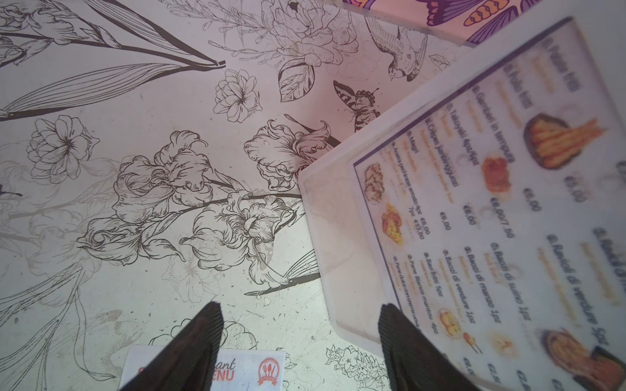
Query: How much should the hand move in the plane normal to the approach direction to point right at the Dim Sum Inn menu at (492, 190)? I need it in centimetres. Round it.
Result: Move the gripper 9 centimetres to the right and 4 centimetres up.
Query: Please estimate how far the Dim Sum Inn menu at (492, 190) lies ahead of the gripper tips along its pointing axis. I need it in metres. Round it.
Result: Estimated 0.03 metres.
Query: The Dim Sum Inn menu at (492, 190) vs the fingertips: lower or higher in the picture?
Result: In the picture, the Dim Sum Inn menu at (492, 190) appears higher than the fingertips.
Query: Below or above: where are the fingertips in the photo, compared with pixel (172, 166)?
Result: The fingertips appear below pixel (172, 166) in the photo.
